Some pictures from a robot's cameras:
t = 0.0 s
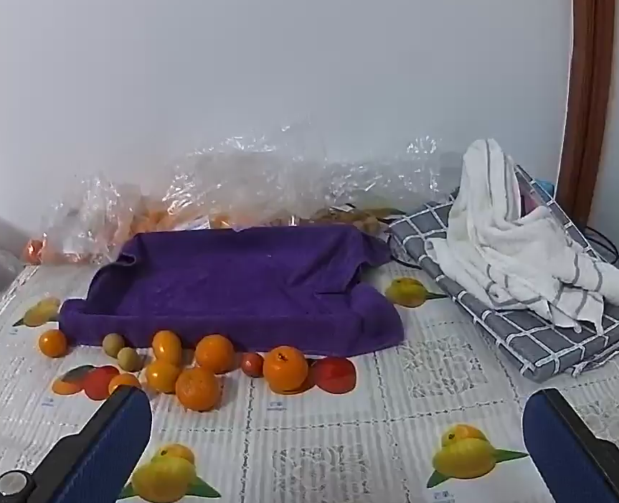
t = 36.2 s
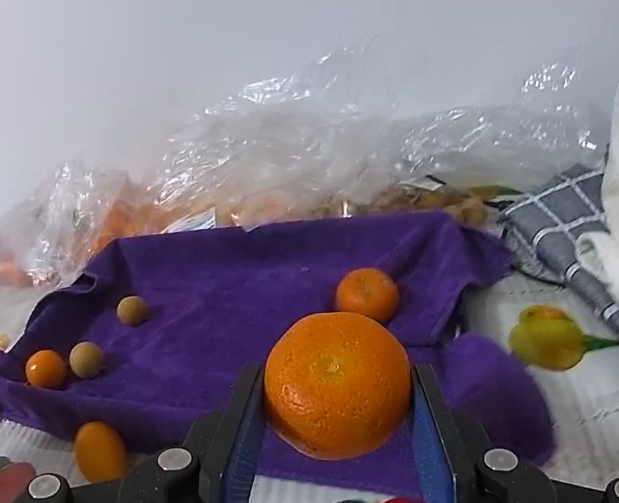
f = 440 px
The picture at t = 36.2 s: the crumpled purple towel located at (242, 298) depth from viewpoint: 34.9 centimetres
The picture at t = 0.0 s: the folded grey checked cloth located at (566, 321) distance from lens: 39.9 centimetres
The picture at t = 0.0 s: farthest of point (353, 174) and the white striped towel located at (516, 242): point (353, 174)
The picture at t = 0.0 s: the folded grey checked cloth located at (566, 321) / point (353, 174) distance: 33.6 centimetres
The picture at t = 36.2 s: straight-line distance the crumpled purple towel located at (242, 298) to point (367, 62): 22.0 centimetres
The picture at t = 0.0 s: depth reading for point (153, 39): 59.5 centimetres
